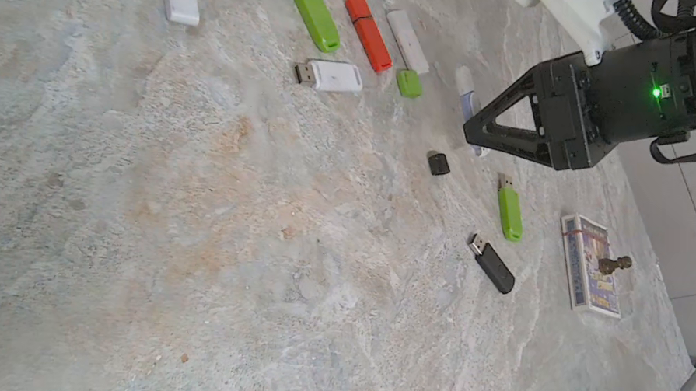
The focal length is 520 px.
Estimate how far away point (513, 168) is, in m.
0.482
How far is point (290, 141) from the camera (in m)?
0.316
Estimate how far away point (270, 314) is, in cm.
27.5
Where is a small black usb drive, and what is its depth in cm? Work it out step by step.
Location: (494, 268)
Edge pixels: (471, 236), (511, 290)
Size in pixels = √((511 − 471)² + (290 − 236)²) = 67 px
Physical size ≈ 5.3 cm
Depth = focal length × physical size ÷ size in pixels = 520 × 5.3 ÷ 67 = 41.1 cm
